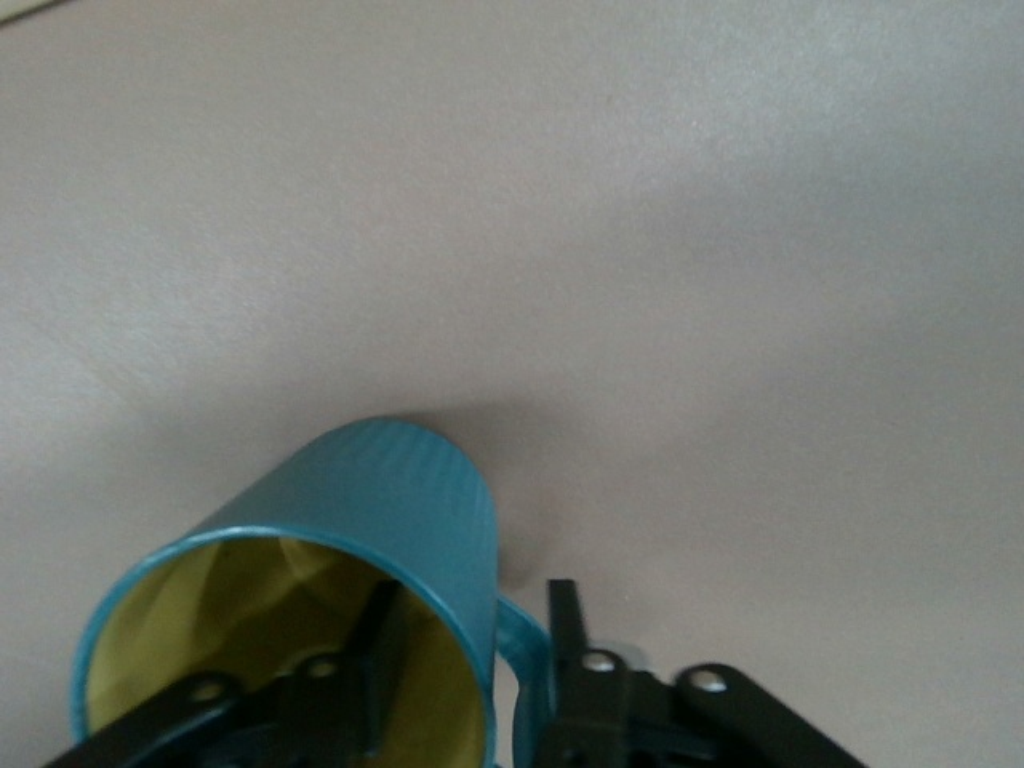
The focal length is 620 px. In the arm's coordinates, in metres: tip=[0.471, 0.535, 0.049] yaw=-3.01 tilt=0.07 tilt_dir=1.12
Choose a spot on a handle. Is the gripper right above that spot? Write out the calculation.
Handle: at (524, 644)
Going straight down, the gripper lands at: (487, 539)
Gap right in the picture: about 0.012 m
Gap up in the picture: about -0.005 m
Picture right, in the arm's axes = (cos(yaw), sin(yaw)) = (cos(-3.01), sin(-3.01)) = (-0.991, -0.131)
Picture up, in the arm's axes = (-sin(yaw), cos(yaw)) = (0.131, -0.991)
Move = gap right * picture right + gap up * picture up = 0.012 * (-0.991, -0.131) + (-0.005) * (0.131, -0.991) = (-0.013, 0.003) m
Target = tip + move = (0.471, 0.535) + (-0.013, 0.003) = (0.458, 0.538) m
Length of the move = sqrt((-0.013)^2 + 0.003^2) = 0.013 m
Lined up (within 0.02 m)? 0.013 < 0.02, so yes
